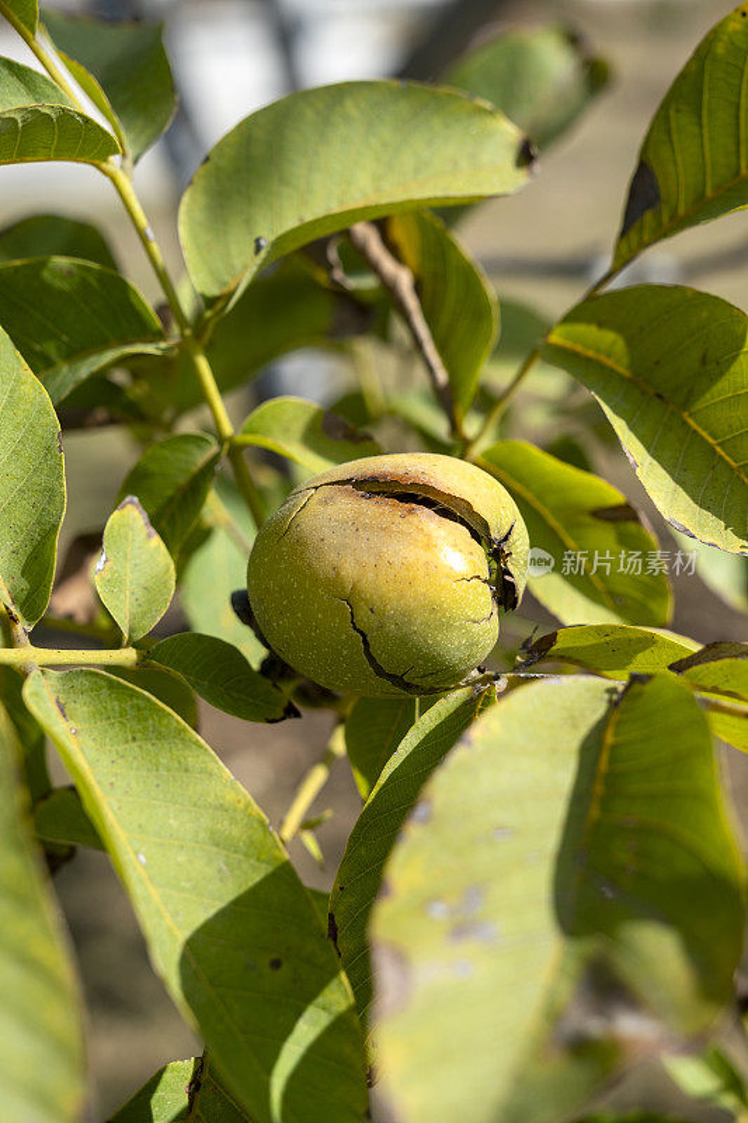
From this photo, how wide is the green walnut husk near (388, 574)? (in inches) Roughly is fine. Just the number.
2
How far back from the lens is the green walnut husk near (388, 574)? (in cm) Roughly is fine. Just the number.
23
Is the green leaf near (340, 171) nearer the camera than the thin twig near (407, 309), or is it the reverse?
green leaf
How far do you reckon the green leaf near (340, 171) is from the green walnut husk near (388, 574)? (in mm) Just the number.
89
